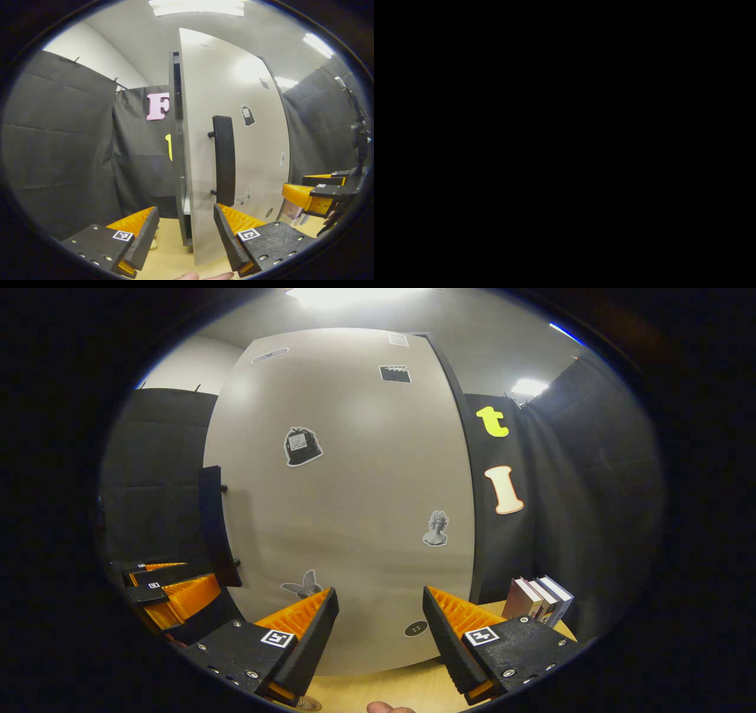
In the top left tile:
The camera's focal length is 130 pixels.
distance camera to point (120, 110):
113.8 cm
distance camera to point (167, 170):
98.8 cm
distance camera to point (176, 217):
88.1 cm
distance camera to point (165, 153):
104.2 cm
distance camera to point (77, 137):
72.0 cm
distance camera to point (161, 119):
113.9 cm
